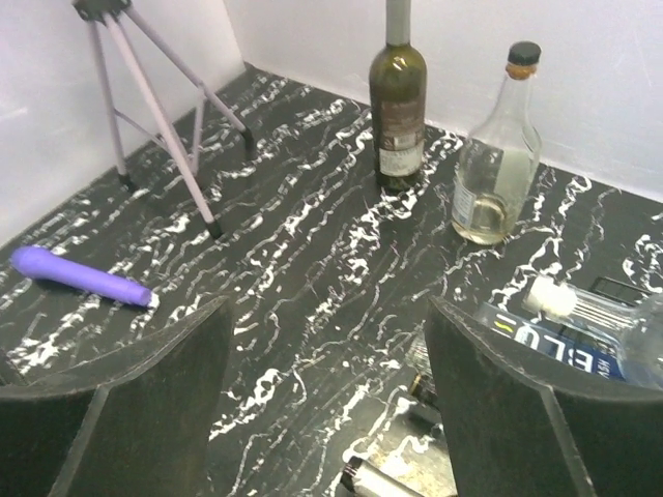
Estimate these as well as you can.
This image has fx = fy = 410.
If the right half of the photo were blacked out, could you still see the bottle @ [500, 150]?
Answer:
no
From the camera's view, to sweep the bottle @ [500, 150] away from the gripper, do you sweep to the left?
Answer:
no
